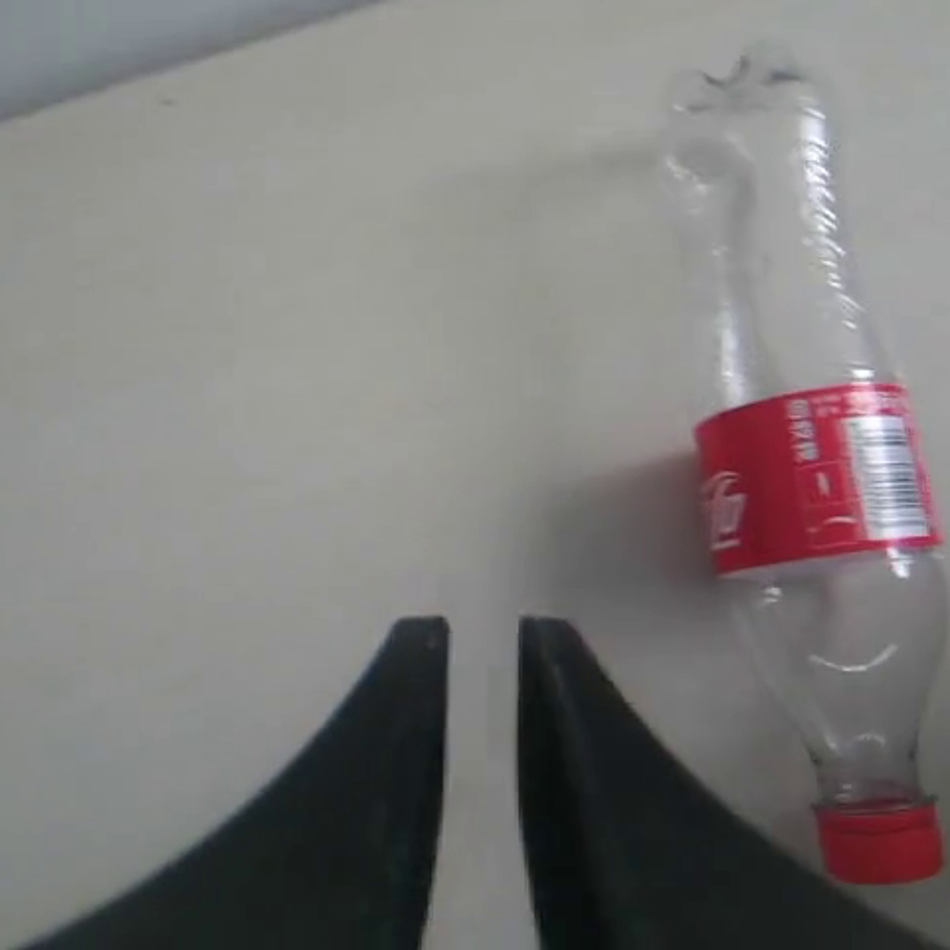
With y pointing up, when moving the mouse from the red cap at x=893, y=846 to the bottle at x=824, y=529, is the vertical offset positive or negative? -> Positive.
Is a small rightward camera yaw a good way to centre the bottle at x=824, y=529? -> Yes.
